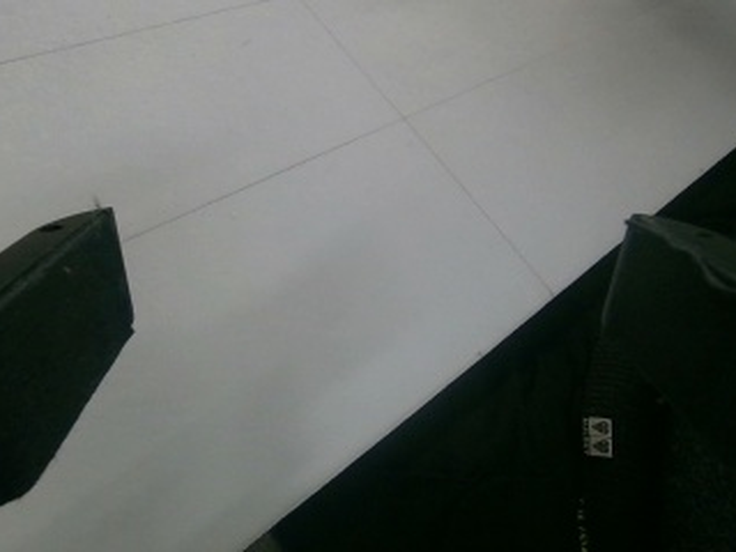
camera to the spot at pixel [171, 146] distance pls 19.5 cm
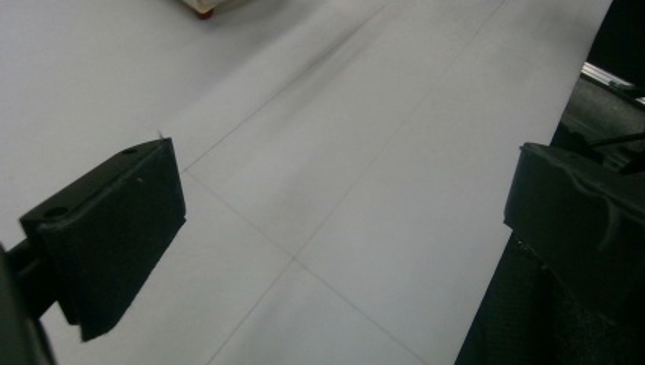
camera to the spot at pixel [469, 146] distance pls 26.6 cm
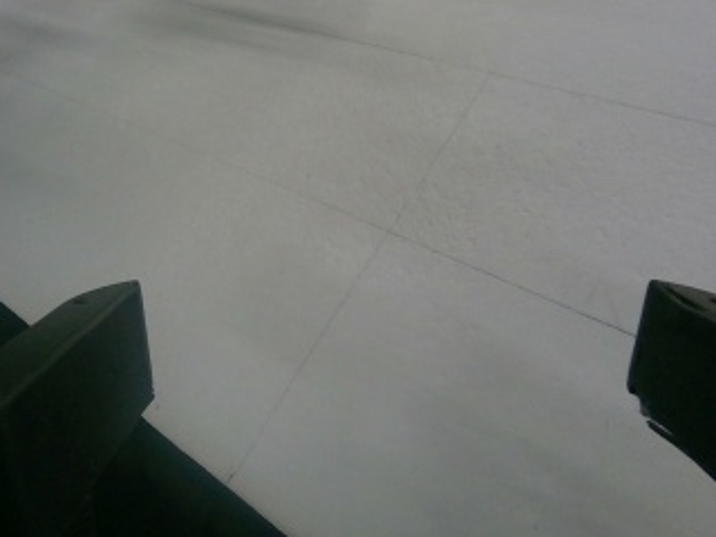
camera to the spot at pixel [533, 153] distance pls 19.9 cm
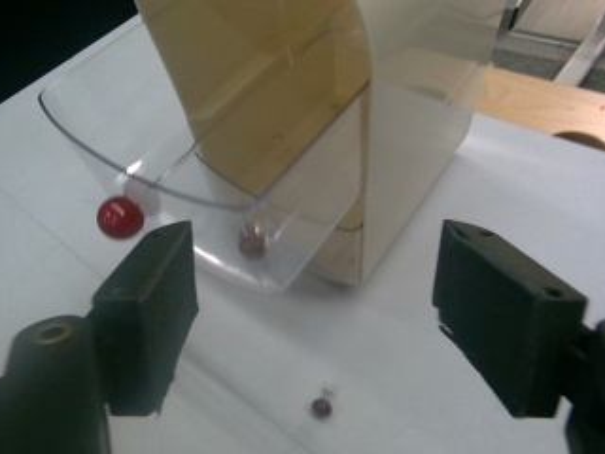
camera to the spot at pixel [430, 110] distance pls 21.1 cm
